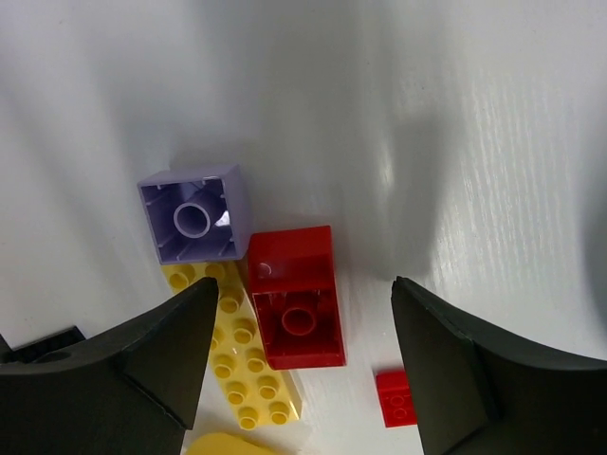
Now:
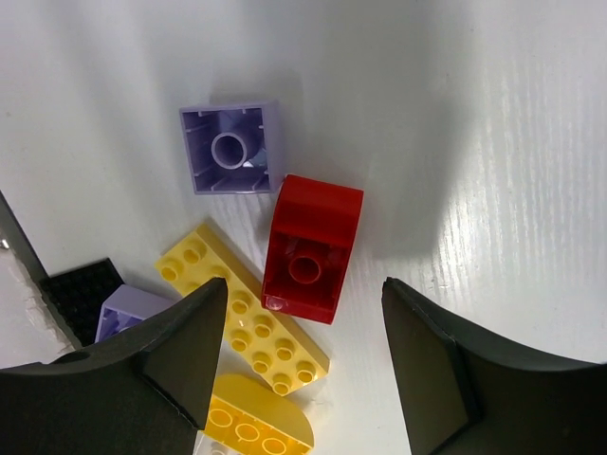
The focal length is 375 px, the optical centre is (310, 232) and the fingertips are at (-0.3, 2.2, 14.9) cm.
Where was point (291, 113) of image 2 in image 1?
[253, 174]
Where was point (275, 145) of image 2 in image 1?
[238, 210]
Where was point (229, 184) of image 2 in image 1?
[194, 252]
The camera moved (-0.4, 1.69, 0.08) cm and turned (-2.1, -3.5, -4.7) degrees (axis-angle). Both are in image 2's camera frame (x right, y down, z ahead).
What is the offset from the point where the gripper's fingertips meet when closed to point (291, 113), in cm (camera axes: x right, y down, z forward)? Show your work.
Match in image 1: (253, 174)
Lens distortion: small
Without the rotation = (253, 174) rotated by (2.1, 3.5, 4.7) degrees = (281, 157)
Parallax in y = 157 - 113 = 44 px
Pixels from centre = 157 - 232 = -75 px
Depth = (focal length * move down - pixels from centre * move ahead) / parallax = (375 * 1.69 - (-75) * 0.08) / 44 = (633.75 - (-6)) / 44 = 639.75 / 44 = 14.5 cm
Right of the camera = (x - centre x) * depth / focal length = (291 - 310) * 14.5 / 375 = -0.7 cm
Down from the camera = (y - centre y) * depth / focal length = (113 - 232) * 14.5 / 375 = -4.6 cm
Offset = (right, down, depth) - fingertips = (-0.7, -4.6, 14.5) - (-0.3, 2.2, 14.9) = (-0.4, -6.8, -0.4) cm
Would the fingertips close on that exact spot? no
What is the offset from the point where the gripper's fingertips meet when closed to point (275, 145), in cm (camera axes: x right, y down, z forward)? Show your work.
Match in image 1: (238, 210)
Lens distortion: small
Without the rotation = (238, 210) rotated by (2.1, 3.5, 4.7) degrees = (264, 192)
Parallax in y = 192 - 145 = 47 px
Pixels from centre = 192 - 232 = -40 px
Depth = (focal length * move down - pixels from centre * move ahead) / parallax = (375 * 1.69 - (-40) * 0.08) / 47 = (633.75 - (-3.2)) / 47 = 636.95 / 47 = 13.6 cm
Right of the camera = (x - centre x) * depth / focal length = (275 - 310) * 13.6 / 375 = -1.3 cm
Down from the camera = (y - centre y) * depth / focal length = (145 - 232) * 13.6 / 375 = -3.2 cm
Offset = (right, down, depth) - fingertips = (-1.3, -3.2, 13.6) - (-0.3, 2.2, 14.9) = (-1.0, -5.4, -1.3) cm
Would the fingertips close on that exact spot? no
